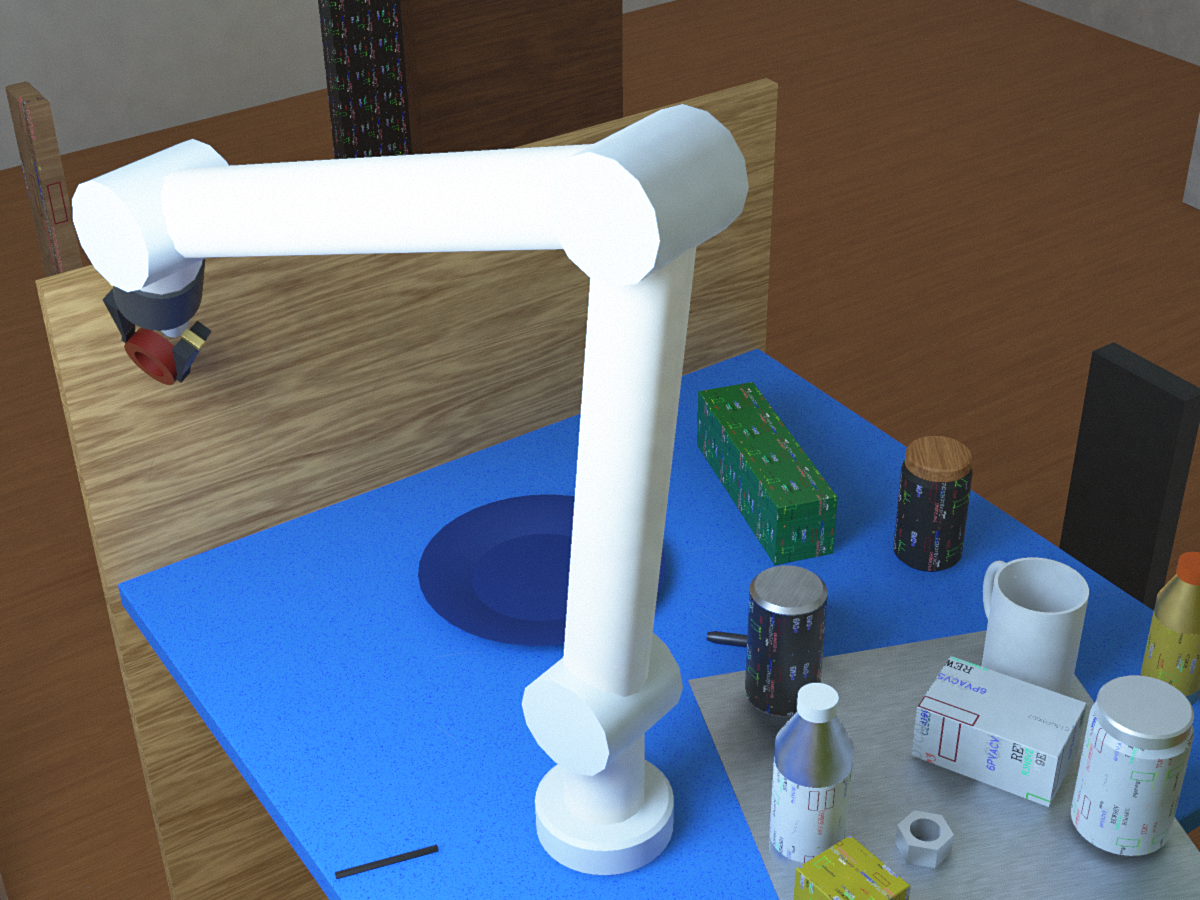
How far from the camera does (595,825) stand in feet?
4.41

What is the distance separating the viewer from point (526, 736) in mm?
1480

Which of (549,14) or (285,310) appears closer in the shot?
(285,310)

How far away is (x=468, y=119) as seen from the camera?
11.982 feet

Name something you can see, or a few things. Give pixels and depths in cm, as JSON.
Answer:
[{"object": "plug", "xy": [727, 638], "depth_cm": 157.0}]

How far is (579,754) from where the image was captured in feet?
4.22

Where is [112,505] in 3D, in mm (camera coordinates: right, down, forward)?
(-462, 53, 1621)

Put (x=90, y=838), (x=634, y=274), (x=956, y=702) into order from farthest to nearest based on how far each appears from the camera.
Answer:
(x=90, y=838)
(x=956, y=702)
(x=634, y=274)

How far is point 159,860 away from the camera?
242.8 cm

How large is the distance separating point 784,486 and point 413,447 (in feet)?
1.31

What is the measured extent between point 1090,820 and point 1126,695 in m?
0.11

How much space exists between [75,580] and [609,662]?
76.95 inches

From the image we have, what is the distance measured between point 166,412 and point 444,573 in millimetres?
303

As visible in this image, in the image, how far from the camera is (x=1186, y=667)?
57.92 inches

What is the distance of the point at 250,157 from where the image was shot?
4.46 meters

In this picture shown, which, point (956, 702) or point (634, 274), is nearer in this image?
point (634, 274)

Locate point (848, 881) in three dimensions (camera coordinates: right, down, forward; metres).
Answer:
(0.185, 0.322, 1.277)

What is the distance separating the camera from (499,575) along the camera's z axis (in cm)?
166.3
